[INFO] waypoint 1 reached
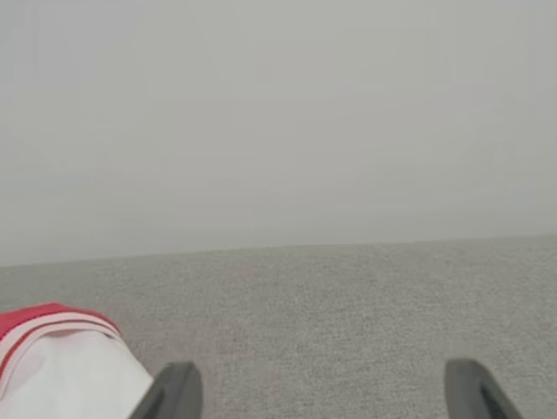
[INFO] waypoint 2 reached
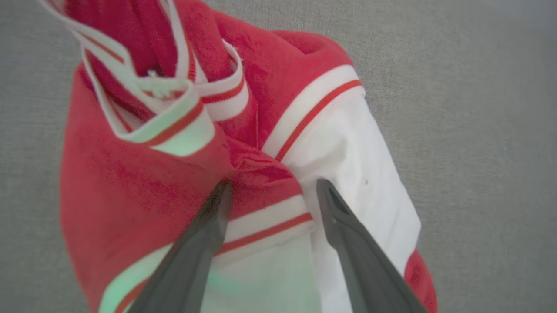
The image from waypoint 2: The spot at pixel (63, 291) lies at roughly 5.6 in from the camera.
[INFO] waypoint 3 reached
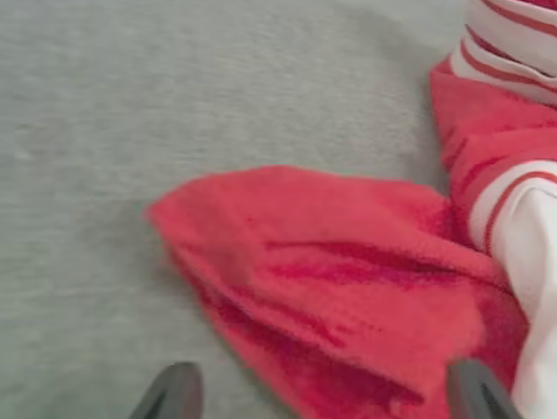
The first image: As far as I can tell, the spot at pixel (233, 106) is 23.1 in from the camera.
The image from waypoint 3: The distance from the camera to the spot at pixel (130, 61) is 7.5 in.
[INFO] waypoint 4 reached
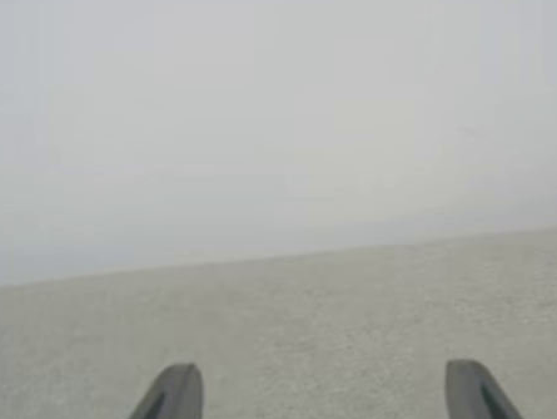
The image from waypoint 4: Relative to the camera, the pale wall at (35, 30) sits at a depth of 18.4 in.
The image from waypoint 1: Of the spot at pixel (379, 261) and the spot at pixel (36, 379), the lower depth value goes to the spot at pixel (36, 379).
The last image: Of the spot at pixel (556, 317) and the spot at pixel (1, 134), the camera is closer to the spot at pixel (556, 317).
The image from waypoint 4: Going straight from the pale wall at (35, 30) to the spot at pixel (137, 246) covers 7.5 in.
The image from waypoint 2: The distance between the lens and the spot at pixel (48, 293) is 5.6 in.
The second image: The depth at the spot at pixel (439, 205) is 7.9 in.
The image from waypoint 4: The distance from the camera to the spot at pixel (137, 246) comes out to 22.1 in.
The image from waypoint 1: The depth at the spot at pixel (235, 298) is 14.9 in.
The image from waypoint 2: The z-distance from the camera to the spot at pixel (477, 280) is 7.6 in.
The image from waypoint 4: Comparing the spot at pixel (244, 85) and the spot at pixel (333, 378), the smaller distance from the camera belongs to the spot at pixel (333, 378).
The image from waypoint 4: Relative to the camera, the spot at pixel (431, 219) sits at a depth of 25.6 in.
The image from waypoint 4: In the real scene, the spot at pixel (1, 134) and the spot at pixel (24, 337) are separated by 8.9 in, point to point.
